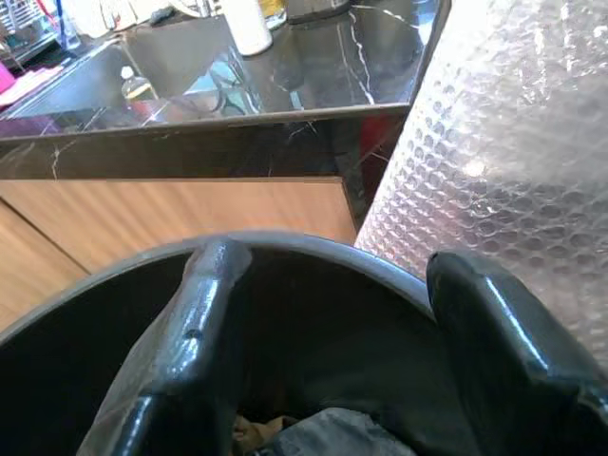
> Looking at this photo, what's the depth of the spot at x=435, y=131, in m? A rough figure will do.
0.18 m
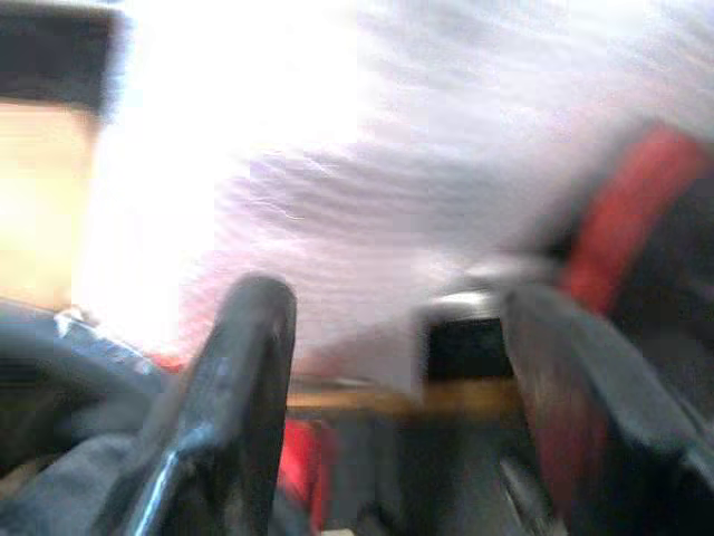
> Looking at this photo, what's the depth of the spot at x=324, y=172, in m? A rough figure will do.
0.15 m
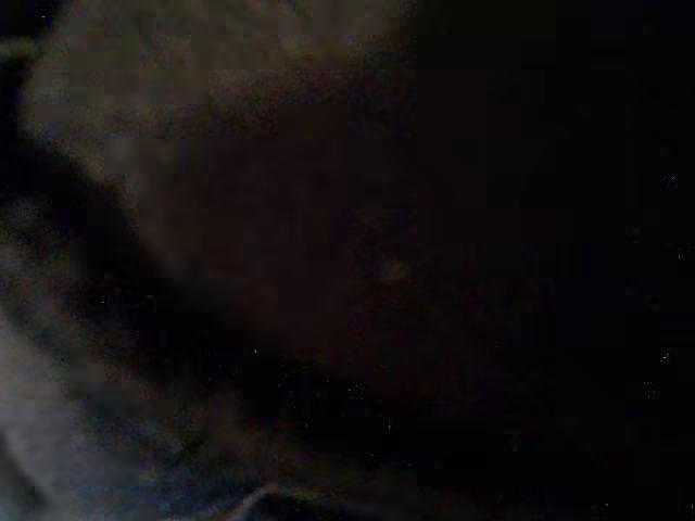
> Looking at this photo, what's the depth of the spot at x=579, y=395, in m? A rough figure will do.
0.09 m
